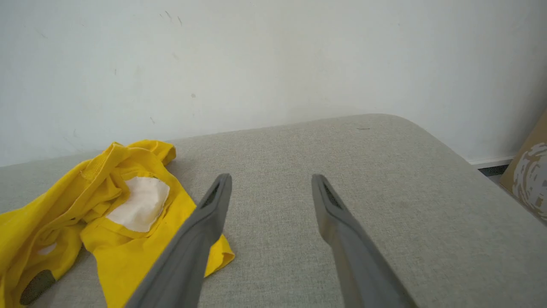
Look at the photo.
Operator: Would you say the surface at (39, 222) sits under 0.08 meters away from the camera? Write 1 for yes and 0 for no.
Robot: 0
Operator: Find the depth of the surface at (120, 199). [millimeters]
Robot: 225 millimeters from the camera.
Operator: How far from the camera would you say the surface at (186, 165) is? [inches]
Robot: It's 12.4 inches away.
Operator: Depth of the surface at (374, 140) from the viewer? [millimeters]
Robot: 324 millimeters from the camera.
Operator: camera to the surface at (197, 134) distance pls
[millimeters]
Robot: Looks like 558 millimeters.
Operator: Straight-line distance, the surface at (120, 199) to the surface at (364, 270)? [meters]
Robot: The distance is about 0.251 meters.
